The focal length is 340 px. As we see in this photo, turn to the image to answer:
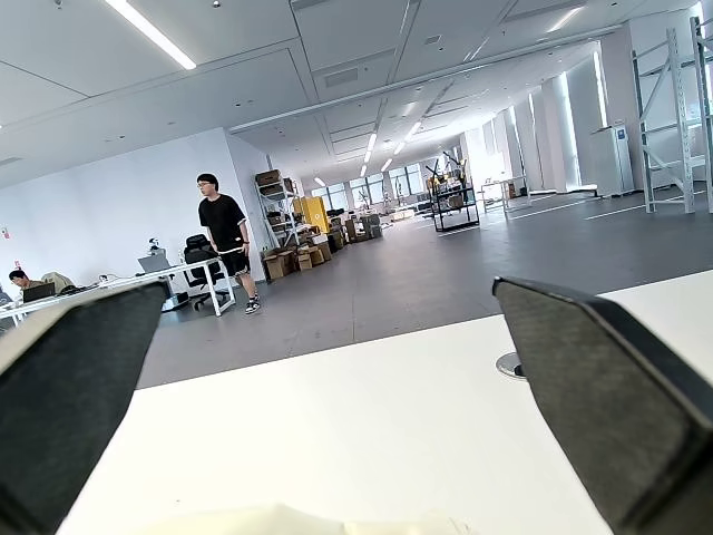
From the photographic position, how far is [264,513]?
242 mm

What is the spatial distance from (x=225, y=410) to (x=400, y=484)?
0.867 feet

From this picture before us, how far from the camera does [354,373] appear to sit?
0.44m

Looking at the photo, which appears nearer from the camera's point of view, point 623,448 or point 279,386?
point 623,448

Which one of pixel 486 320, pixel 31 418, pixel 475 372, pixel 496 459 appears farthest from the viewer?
pixel 486 320

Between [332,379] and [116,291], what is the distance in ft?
1.26

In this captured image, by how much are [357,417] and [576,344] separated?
308 millimetres

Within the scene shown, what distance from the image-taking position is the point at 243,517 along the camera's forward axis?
0.790ft

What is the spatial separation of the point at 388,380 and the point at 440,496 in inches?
7.06

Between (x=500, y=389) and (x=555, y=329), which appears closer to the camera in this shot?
(x=555, y=329)

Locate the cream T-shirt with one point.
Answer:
(277,519)

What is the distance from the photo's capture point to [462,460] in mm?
253

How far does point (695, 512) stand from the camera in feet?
0.13

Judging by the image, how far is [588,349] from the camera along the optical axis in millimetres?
59

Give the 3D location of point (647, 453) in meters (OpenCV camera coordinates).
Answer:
(0.041, 0.024, 0.047)

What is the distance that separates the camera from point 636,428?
49 mm

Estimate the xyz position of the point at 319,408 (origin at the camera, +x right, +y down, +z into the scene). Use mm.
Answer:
(-41, 139, 376)

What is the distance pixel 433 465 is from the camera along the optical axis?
0.26 meters
